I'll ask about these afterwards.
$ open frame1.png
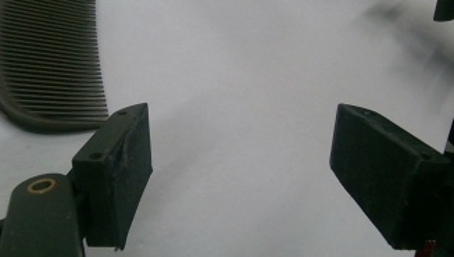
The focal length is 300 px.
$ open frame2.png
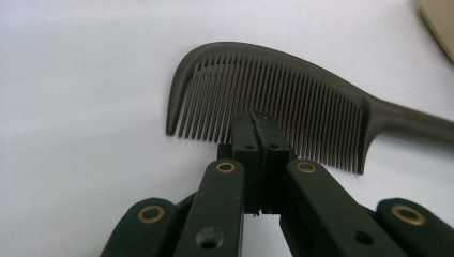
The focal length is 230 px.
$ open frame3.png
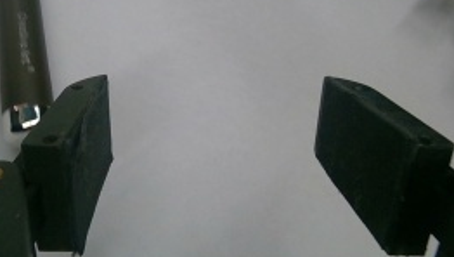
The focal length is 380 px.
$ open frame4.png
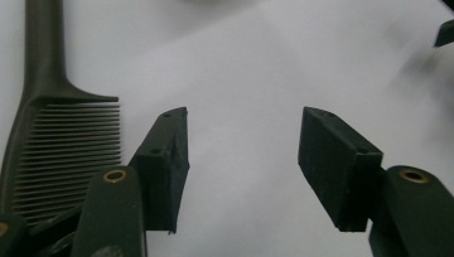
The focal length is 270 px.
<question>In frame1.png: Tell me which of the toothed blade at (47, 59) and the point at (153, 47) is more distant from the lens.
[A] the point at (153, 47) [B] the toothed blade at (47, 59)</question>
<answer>A</answer>
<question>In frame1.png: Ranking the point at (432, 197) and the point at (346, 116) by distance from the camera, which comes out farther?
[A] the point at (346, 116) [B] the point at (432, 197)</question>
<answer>A</answer>
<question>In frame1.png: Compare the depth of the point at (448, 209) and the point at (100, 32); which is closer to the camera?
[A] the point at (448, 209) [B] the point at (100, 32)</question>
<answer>A</answer>
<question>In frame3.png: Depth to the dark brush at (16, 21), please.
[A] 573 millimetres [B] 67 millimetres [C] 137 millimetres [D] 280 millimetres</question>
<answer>C</answer>
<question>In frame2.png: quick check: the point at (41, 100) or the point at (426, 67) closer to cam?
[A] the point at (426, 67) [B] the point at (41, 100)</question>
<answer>B</answer>
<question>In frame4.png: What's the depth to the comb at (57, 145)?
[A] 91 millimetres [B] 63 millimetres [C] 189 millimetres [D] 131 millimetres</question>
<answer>D</answer>
